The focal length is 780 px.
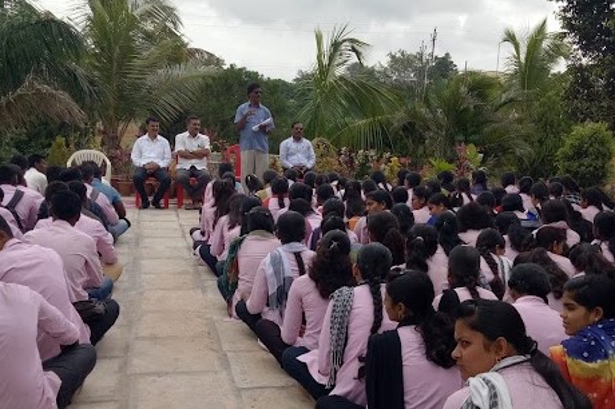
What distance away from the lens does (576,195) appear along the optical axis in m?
9.81

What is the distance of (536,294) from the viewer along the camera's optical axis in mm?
3790

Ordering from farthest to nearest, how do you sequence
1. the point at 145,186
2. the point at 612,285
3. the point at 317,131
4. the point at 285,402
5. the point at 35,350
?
the point at 317,131
the point at 145,186
the point at 285,402
the point at 35,350
the point at 612,285

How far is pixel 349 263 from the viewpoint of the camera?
4.69m

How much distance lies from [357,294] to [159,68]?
521 inches

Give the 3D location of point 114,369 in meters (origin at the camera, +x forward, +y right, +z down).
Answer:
(5.25, -1.29, 1.11)

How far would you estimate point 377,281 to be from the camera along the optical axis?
4.06 meters

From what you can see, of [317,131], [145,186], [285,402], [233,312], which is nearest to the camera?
[285,402]

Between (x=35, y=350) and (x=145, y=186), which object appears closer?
(x=35, y=350)

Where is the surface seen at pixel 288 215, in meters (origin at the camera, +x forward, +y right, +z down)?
(5.39, -0.13, 0.08)

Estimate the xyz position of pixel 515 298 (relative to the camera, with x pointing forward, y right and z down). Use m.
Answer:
(3.89, 1.04, 0.47)

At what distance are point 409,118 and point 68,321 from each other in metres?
11.5

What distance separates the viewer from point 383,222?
558cm

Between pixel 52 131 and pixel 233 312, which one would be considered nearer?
pixel 233 312

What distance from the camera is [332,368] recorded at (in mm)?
4077

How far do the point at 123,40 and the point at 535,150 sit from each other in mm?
9485

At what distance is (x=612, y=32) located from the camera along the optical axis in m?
12.6

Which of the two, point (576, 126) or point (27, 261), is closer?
point (27, 261)

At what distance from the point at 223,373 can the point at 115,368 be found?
0.74 metres

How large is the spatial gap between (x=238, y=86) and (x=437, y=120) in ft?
30.5

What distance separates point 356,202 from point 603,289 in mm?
5086

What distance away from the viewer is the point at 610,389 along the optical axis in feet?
9.58

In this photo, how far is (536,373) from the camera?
235 centimetres
